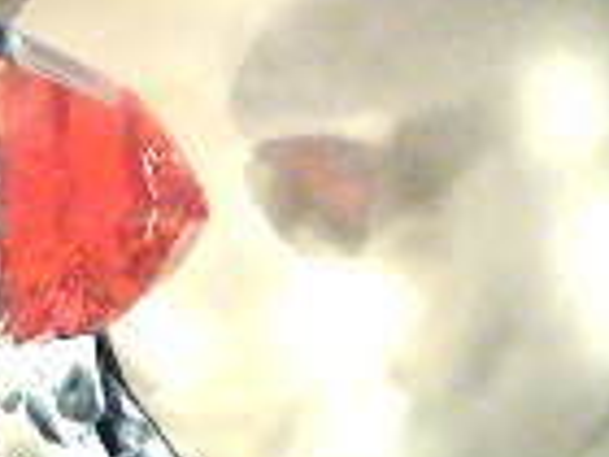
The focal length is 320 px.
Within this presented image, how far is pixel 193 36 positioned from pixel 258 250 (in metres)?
0.195

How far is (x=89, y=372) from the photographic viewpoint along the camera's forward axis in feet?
0.894

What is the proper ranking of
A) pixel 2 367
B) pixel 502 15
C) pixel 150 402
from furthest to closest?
pixel 2 367 > pixel 150 402 > pixel 502 15

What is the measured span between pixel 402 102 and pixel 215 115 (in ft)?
0.456

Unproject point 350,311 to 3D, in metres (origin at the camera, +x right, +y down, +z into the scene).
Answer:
(0.029, 0.051, 0.209)

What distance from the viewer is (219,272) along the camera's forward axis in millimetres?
239

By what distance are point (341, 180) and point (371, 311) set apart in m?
0.082

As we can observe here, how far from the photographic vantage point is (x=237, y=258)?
0.234 m

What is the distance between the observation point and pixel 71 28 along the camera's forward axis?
1.028ft

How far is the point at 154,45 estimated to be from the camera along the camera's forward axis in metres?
0.262

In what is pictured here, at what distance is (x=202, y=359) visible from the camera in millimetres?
245

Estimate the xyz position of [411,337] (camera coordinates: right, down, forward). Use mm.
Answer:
(65, 65, 197)

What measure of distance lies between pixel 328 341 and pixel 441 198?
110mm

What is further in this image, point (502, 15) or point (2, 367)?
point (2, 367)

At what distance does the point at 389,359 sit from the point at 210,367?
13.0 centimetres

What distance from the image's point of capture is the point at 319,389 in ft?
0.706

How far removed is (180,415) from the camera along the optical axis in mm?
253

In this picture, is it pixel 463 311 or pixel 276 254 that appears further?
pixel 276 254

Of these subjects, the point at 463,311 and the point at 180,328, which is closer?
the point at 463,311

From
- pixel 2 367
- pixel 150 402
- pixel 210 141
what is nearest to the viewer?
pixel 210 141

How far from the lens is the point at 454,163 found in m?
0.187

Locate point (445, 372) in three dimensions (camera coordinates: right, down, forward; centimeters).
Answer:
(8.6, 8.6, 19.0)

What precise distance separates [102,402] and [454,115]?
355mm
